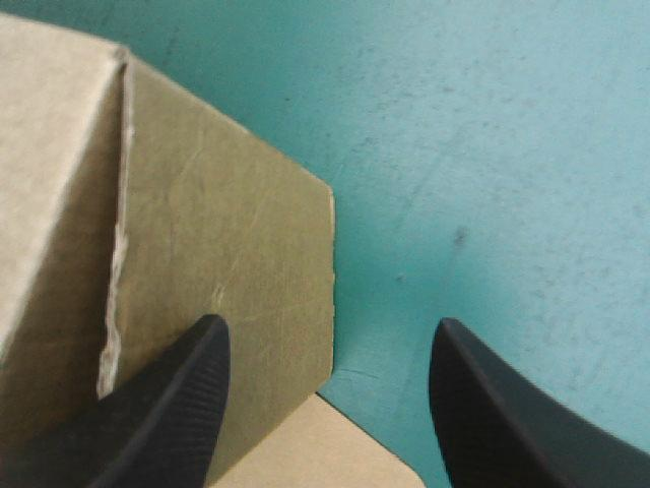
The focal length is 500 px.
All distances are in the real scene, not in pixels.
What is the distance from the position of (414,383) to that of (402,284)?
51 millimetres

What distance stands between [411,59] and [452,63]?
0.02 m

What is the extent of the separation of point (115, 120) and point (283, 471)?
23.6 centimetres

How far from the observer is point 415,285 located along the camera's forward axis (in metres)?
0.26

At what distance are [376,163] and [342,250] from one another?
1.99 inches

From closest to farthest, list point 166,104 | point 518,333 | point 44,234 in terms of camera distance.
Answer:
point 44,234 < point 166,104 < point 518,333

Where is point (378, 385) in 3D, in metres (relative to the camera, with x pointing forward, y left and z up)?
(0.263, -0.029, -0.087)

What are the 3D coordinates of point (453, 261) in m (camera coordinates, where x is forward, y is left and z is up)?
(0.257, -0.066, -0.021)

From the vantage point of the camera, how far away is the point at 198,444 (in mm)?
99

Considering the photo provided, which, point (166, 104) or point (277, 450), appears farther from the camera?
point (277, 450)

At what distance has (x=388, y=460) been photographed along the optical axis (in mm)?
260

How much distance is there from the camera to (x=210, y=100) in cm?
29.3

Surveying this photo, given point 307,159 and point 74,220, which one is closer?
point 74,220

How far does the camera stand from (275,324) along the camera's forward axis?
181 mm

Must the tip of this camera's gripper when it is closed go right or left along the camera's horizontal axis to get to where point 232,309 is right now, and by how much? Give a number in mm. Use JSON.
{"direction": "left", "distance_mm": 28}

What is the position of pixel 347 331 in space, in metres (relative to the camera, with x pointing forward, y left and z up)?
(0.269, -0.013, -0.060)

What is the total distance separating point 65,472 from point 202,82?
0.26 meters

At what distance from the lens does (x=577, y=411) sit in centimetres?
23.9

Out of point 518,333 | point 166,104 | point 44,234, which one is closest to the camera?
point 44,234

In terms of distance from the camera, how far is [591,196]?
243 millimetres

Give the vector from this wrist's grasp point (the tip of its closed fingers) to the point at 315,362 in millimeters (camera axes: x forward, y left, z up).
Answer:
(116, 5, -35)

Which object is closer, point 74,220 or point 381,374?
point 74,220

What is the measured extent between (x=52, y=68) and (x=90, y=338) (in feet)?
0.17

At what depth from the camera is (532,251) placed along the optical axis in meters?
0.25

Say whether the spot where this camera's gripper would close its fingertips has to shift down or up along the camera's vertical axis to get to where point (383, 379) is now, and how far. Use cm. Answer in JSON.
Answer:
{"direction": "down", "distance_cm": 5.1}

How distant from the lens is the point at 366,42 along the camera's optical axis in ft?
0.89

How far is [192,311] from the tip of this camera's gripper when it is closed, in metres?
0.04
